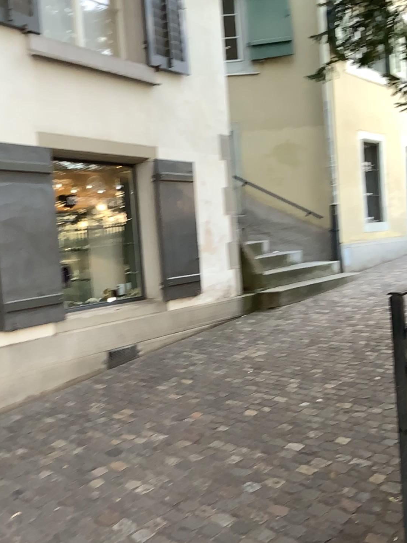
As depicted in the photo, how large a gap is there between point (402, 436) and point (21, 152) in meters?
3.83

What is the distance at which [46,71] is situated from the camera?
4.87 m

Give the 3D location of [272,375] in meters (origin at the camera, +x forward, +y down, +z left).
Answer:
(4.71, 0.82, -0.54)

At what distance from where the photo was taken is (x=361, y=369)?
465 cm

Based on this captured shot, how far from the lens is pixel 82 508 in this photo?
2910mm

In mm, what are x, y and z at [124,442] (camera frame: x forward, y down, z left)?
(3684, 1059, 492)

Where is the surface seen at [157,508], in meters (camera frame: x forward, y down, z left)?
(2.87, 1.14, 0.22)

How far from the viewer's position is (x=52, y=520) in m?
2.83

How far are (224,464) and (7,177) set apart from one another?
8.91 ft

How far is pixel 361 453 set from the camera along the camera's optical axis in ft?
10.8

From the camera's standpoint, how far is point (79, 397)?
180 inches

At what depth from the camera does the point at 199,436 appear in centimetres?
367

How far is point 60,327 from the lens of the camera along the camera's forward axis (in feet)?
16.2

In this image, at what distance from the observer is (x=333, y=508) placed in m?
2.74
